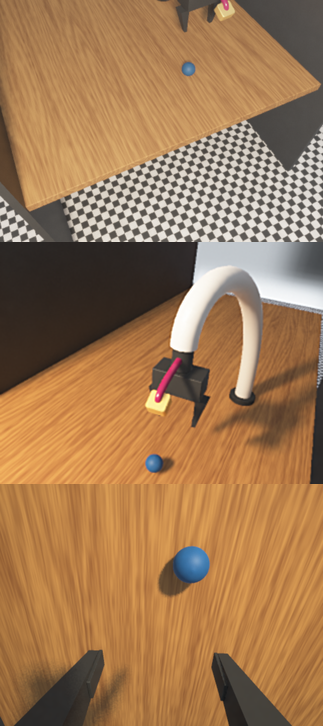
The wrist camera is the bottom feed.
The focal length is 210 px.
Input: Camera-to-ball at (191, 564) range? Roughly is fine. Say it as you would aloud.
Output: Two hundred thirty-one millimetres
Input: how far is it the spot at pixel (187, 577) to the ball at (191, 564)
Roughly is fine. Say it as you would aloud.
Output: Fifteen millimetres
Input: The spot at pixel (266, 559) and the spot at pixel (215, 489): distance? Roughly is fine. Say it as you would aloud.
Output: One hundred eleven millimetres
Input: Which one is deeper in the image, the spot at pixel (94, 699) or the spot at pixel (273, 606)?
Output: The spot at pixel (94, 699)
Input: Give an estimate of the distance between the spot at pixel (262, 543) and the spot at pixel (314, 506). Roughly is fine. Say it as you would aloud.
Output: Sixty-six millimetres
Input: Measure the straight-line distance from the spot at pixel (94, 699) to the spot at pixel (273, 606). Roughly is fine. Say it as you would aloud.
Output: Three hundred seventy millimetres
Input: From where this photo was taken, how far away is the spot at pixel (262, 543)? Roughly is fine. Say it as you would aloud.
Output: Two hundred sixty millimetres
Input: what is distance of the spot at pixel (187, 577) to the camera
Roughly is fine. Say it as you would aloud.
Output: Two hundred thirty-nine millimetres
